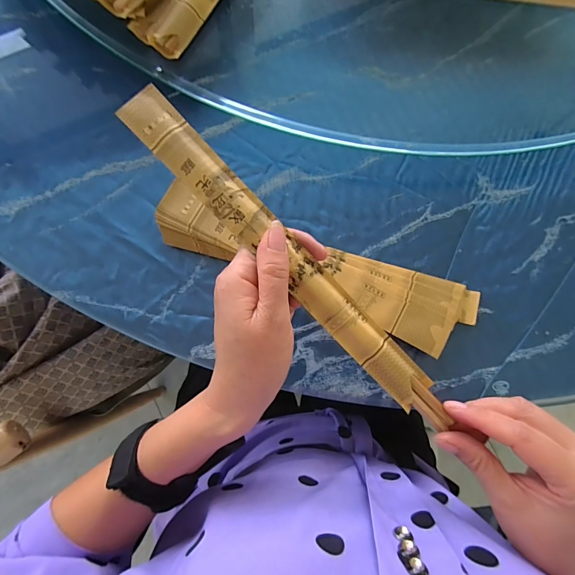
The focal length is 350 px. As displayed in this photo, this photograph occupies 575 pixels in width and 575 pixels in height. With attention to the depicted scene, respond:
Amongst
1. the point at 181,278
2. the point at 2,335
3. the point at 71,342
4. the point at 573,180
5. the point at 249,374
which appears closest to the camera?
the point at 249,374

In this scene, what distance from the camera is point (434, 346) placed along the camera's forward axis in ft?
0.959

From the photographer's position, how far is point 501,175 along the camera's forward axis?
0.342 m

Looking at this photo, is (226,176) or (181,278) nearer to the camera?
(226,176)

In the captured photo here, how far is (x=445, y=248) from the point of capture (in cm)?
32.7

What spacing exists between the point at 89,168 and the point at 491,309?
0.384 meters

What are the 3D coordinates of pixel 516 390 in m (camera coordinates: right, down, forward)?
(0.200, 0.090, 0.308)

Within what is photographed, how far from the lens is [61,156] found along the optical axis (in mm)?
319

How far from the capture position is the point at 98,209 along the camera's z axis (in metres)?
0.311

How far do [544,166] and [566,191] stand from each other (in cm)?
3.2

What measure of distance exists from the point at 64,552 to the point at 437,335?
1.033 feet

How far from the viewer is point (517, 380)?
310mm

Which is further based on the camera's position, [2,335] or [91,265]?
[2,335]

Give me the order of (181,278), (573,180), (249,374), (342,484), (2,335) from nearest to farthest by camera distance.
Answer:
(249,374) → (342,484) → (181,278) → (573,180) → (2,335)

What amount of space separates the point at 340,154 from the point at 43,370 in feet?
1.531

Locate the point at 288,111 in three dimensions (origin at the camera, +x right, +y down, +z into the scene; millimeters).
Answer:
(1, -170, 342)

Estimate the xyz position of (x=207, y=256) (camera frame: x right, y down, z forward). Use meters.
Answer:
(-0.070, -0.027, 0.309)

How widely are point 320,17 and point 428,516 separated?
0.416 metres

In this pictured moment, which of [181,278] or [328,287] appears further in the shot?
[181,278]

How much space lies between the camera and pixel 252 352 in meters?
0.206

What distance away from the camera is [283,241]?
218 millimetres

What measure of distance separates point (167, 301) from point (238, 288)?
0.119 m

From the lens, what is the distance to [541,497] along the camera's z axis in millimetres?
209
